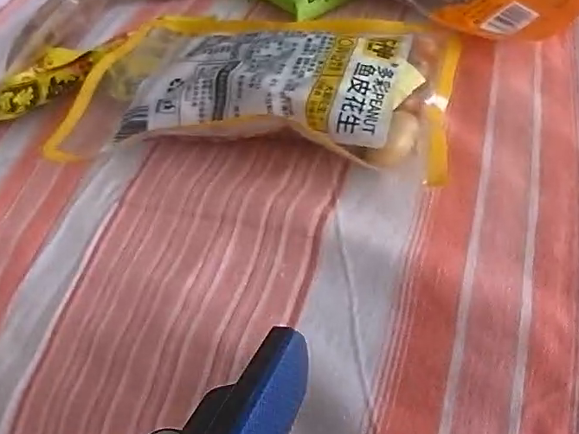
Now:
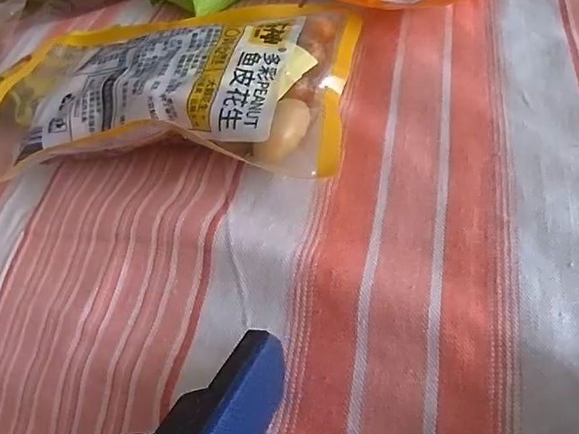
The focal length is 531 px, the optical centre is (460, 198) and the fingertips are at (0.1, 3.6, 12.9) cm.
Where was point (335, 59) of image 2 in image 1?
[439, 78]
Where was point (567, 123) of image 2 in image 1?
out of view
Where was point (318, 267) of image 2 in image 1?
[424, 264]
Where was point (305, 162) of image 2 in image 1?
[416, 171]
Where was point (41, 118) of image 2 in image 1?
[146, 98]
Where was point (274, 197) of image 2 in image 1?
[381, 198]
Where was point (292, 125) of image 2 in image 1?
[406, 136]
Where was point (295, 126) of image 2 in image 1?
[408, 137]
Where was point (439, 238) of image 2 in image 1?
[530, 249]
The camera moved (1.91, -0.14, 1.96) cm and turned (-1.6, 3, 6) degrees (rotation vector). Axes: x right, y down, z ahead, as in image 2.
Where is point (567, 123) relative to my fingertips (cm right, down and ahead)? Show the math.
In image 1: out of view, so can't triangulate
Depth ≈ 16.0 cm
Right of the camera = (x − centre x) × depth ÷ focal length = (567 − 460) × 16.0 ÷ 531 = 3.2 cm
Down from the camera = (y − centre y) × depth ÷ focal length = (123 − 198) × 16.0 ÷ 531 = -2.3 cm
Offset = (right, down, depth) − fingertips = (3.2, -2.3, 16.0) − (0.1, 3.6, 12.9) = (3.1, -5.9, 3.1) cm
Between the fingers? no
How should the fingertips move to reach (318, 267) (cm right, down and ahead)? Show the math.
In image 1: (424, 264)
Lens distortion: small
With the camera's turn undone = (424, 264) rotated by (1.6, -3, -6) degrees = (403, 254)
Parallax in x = 403 − 318 = 85 px
Pixels from centre = 403 − 460 = -57 px
Depth = (focal length × move right − pixels from centre × move ahead) ÷ parallax = (531 × 1.91 − (-57) × 1.96) ÷ 85 = (1014.21 − (-111.72)) ÷ 85 = 1125.93 ÷ 85 = 13.2 cm
Right of the camera = (x − centre x) × depth ÷ focal length = (318 − 460) × 13.2 ÷ 531 = -3.5 cm
Down from the camera = (y − centre y) × depth ÷ focal length = (267 − 198) × 13.2 ÷ 531 = 1.7 cm
Offset = (right, down, depth) − fingertips = (-3.5, 1.7, 13.2) − (0.1, 3.6, 12.9) = (-3.6, -1.9, 0.3) cm
Between the fingers? maybe
